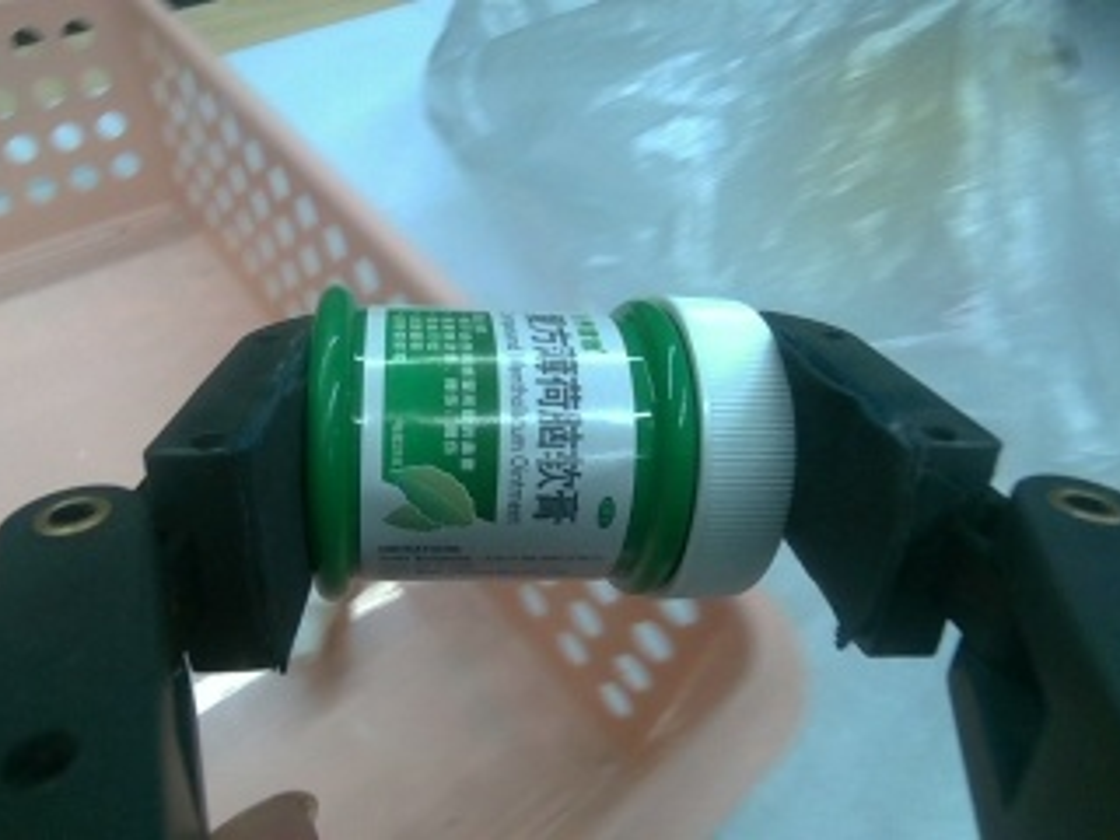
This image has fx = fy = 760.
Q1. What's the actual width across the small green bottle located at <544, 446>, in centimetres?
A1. 2.9cm

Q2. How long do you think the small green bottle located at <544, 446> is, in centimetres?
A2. 5.1cm

